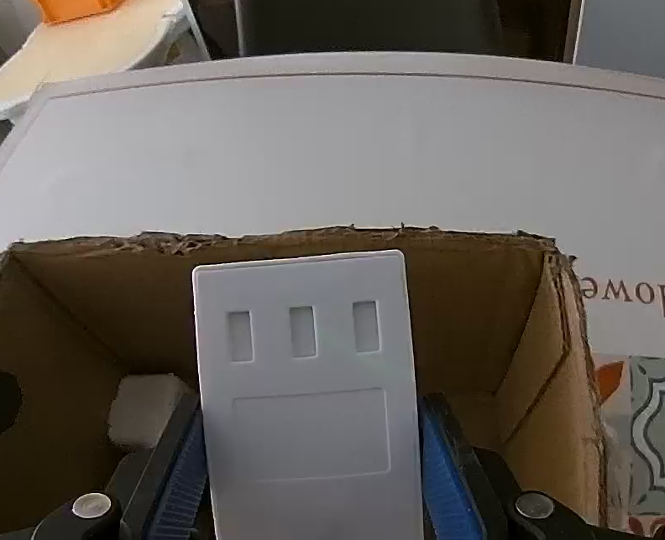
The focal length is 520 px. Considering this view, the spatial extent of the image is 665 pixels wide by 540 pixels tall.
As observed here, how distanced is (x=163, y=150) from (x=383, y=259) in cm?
39.5

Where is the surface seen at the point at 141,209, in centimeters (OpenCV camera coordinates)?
(-16.2, -5.2, 41.6)

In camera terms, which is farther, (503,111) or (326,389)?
(503,111)

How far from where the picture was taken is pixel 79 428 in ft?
0.808

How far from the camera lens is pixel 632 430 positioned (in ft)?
0.855

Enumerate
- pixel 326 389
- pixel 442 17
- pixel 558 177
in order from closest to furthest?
1. pixel 326 389
2. pixel 558 177
3. pixel 442 17

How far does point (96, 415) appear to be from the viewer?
10.32 inches

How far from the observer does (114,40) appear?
3.667 feet

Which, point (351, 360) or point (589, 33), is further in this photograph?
point (589, 33)

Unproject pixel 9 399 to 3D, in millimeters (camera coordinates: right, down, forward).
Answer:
(-91, 37, 123)

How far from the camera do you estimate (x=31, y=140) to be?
1.690 feet

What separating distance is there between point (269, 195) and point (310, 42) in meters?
0.464

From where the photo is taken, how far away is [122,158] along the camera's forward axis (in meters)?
0.461

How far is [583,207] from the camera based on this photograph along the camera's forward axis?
350 millimetres

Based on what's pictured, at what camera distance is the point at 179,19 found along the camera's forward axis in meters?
1.125

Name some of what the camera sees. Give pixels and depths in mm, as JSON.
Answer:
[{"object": "white hub", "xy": [309, 412], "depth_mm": 110}]

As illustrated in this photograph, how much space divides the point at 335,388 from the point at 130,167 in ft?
1.337

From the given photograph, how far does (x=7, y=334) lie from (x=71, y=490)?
0.316 feet
